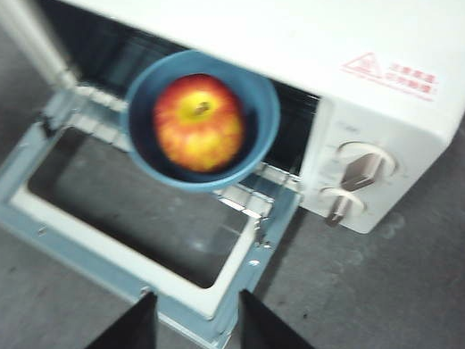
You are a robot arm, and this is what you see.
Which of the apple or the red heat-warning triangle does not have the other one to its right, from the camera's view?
the red heat-warning triangle
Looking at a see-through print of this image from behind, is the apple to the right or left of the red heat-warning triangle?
right
